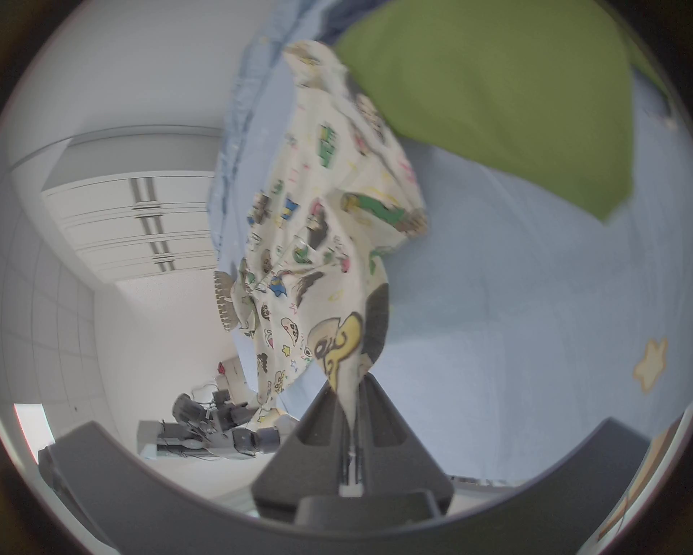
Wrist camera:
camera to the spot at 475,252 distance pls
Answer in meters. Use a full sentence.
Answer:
The spot at 475,252 sits 0.10 m from the camera.
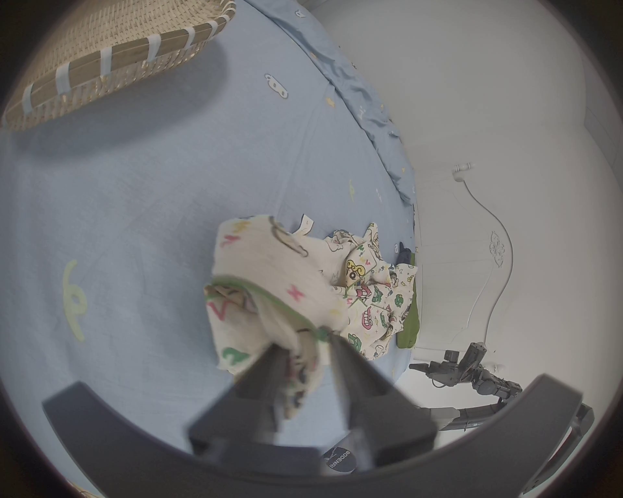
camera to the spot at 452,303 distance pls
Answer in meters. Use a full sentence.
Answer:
The spot at 452,303 sits 0.79 m from the camera.
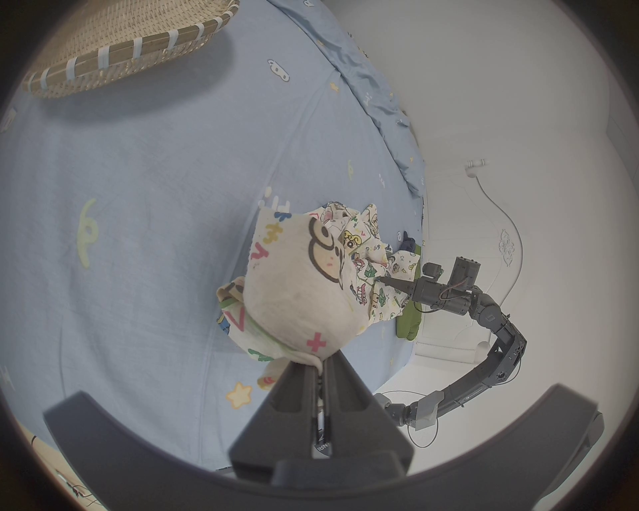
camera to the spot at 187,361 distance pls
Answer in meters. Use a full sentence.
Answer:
The spot at 187,361 sits 0.12 m from the camera.
